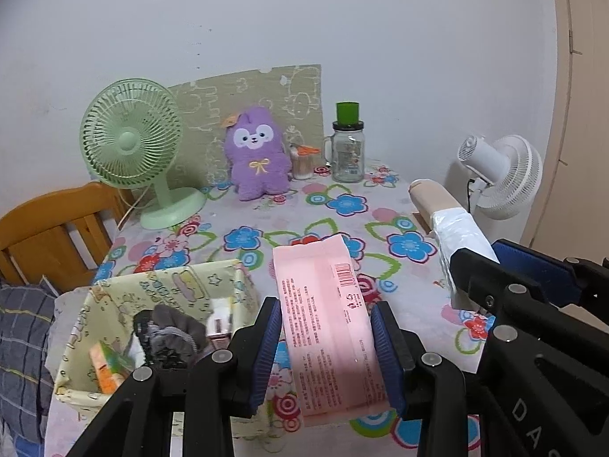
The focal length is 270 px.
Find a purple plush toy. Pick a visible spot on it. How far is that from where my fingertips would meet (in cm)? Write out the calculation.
Where the fingertips would meet: at (323, 306), depth ≈ 13.1 cm
Purple plush toy: at (258, 156), depth ≈ 57.1 cm
Forward = object depth − fingertip depth = 57.1 − 13.1 = 44.0 cm
Right of the fingertips ≈ -14.2 cm
Down from the fingertips ≈ -20.8 cm
Total distance = √(forward² + right² + down²) = √(44.0² + (-14.2)² + (-20.8)²) = 50.7 cm
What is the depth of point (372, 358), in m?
0.107
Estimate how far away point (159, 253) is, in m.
0.450
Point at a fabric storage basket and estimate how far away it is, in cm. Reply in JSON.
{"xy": [100, 307], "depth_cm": 23.2}
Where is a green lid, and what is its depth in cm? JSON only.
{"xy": [347, 113], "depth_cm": 56.1}
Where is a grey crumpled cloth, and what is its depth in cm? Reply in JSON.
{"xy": [165, 333], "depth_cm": 19.8}
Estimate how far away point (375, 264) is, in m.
0.401
